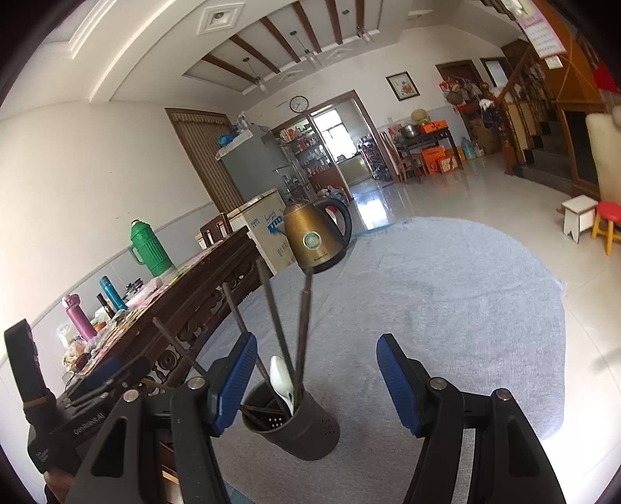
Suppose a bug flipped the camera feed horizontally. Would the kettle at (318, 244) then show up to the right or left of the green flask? left
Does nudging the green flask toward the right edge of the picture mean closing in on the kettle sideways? yes
